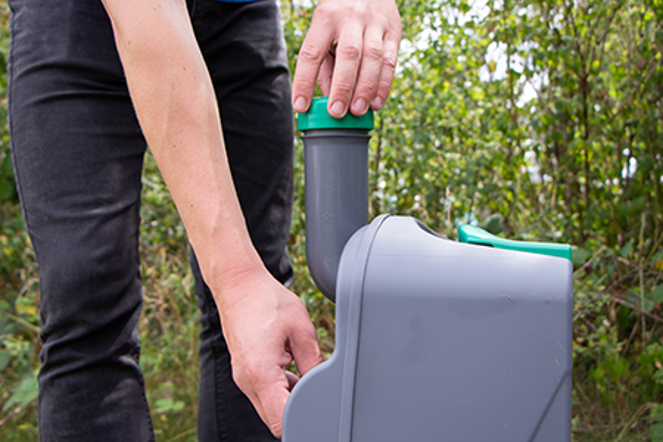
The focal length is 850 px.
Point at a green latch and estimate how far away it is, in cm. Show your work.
Location: (510, 245)
Edge pixels: (458, 233), (570, 254)
Apparent size = √((570 - 458)² + (254 - 233)²) = 114 px
Actual size ≈ 10.5 cm
Depth = focal length · actual size / apparent size = 850 · 10.5 / 114 = 78.3 cm
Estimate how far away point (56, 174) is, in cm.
83.1
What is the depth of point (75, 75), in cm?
85.1
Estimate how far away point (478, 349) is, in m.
0.72
